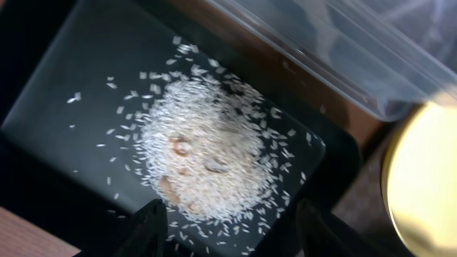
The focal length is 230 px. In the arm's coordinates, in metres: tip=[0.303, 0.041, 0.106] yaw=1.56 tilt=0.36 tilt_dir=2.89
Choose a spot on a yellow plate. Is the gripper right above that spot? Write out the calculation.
Yellow plate: at (419, 168)
Where the gripper would land: (218, 153)
Gap right in the image ≈ 0.193 m
Gap up in the image ≈ -0.016 m
Image right, in the arm's axes = (cos(yaw), sin(yaw)) = (cos(1.56), sin(1.56)) = (0.011, 1.000)
Image up, in the arm's axes = (-sin(yaw), cos(yaw)) = (-1.000, 0.011)
Move = gap right · image right + gap up · image up = 0.193 · (0.011, 1.000) + (-0.016) · (-1.000, 0.011) = (0.018, 0.193) m
New position = tip + move = (0.303, 0.041) + (0.018, 0.193) = (0.321, 0.234) m
Length of the move = √(0.018² + 0.193²) = 0.194 m
Lined up (within 0.02 m)? 0.194 ≥ 0.02, so no
